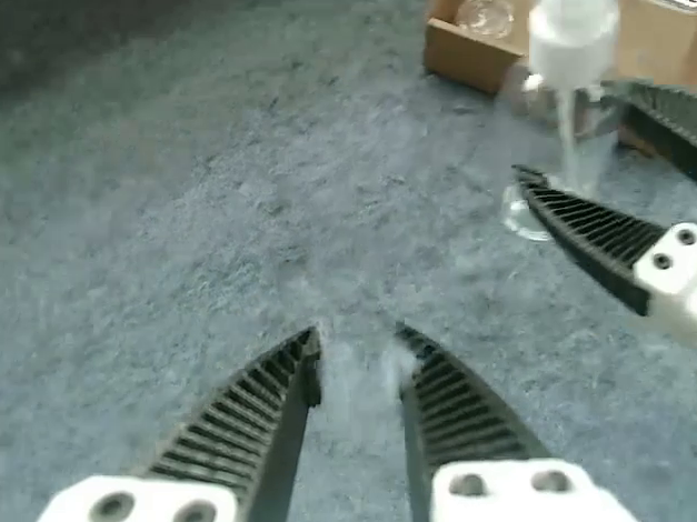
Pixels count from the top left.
camera-to-bottle @ x=565, y=119 distance:
18.0 cm.
true distance the bottle @ x=565, y=119 to point x=465, y=66:
14.2 cm.
estimated depth of point x=678, y=198:
28.6 cm.
sensor-to-point x=498, y=217 distance:
29.1 cm.
range to point x=465, y=66:
30.4 cm.
point x=90, y=208 z-depth:
31.2 cm.
